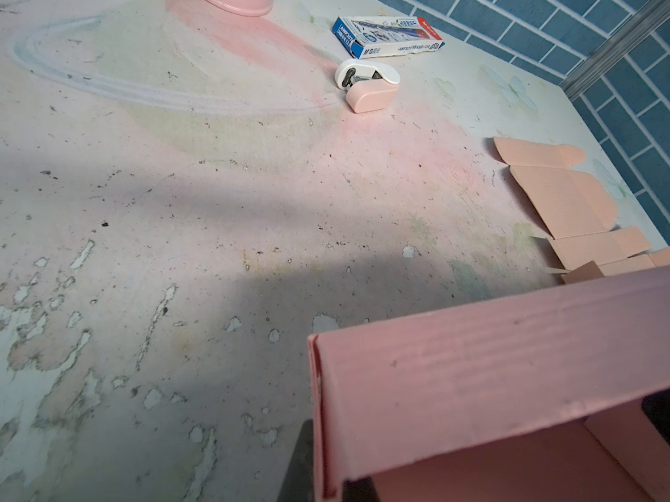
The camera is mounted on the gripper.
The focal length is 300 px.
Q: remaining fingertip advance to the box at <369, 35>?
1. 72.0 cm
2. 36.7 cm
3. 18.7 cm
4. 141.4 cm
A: 2. 36.7 cm
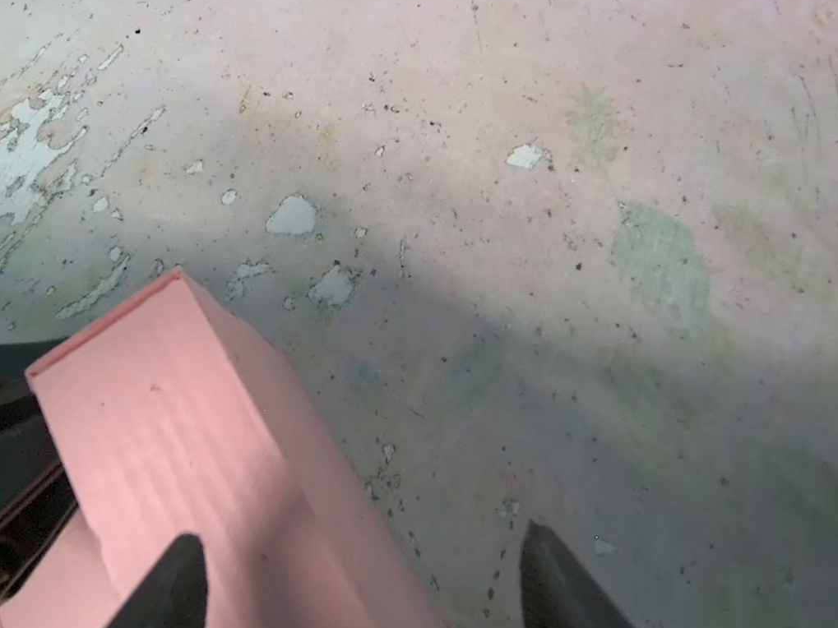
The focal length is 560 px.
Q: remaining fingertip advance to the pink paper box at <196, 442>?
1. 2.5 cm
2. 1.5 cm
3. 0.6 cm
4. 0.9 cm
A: 1. 2.5 cm
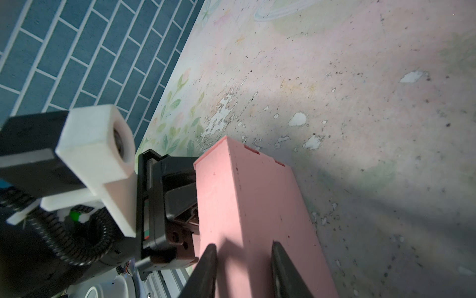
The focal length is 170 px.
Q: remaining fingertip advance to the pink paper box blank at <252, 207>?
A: 1.8 cm.
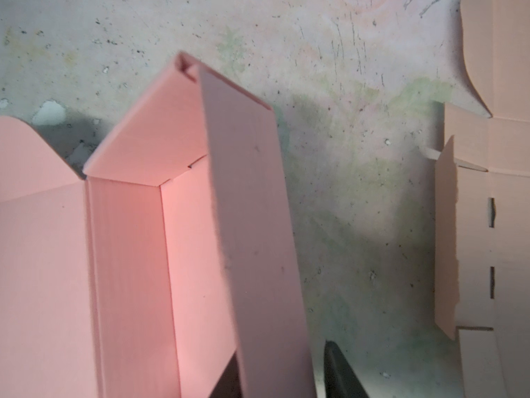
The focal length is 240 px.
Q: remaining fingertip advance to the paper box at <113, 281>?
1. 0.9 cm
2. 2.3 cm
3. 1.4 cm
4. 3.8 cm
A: 4. 3.8 cm
